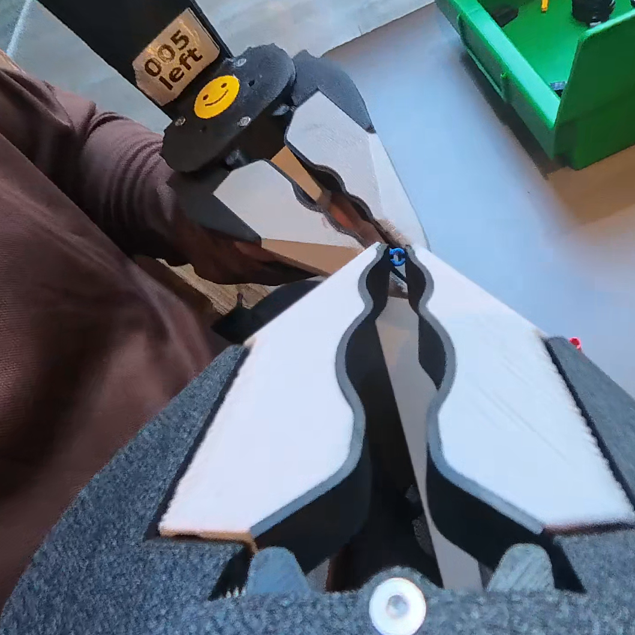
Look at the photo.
**How far does the point at 551,153 lie from the point of view of this shot, in centimeters?**
25.3 cm

**How far does the point at 313,539 lie from the point of view of this shot, in centimeters?**
7.1 cm

**How far does the point at 325,629 lie from the point of view of this shot, in centimeters?**
5.2 cm

